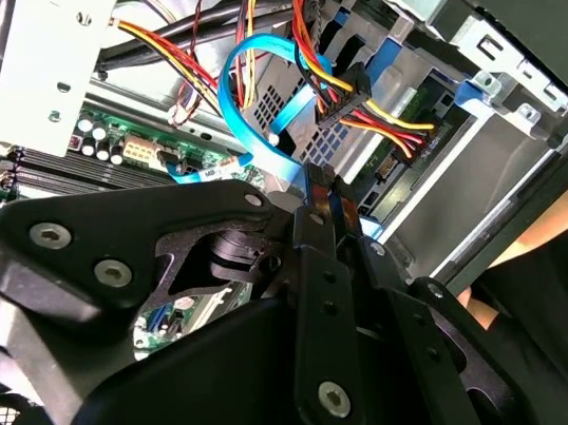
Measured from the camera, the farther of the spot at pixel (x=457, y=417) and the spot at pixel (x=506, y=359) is the spot at pixel (x=506, y=359).
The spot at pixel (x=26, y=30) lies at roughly eleven centimetres from the camera.
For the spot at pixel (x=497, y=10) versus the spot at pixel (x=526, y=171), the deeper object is the spot at pixel (x=526, y=171).
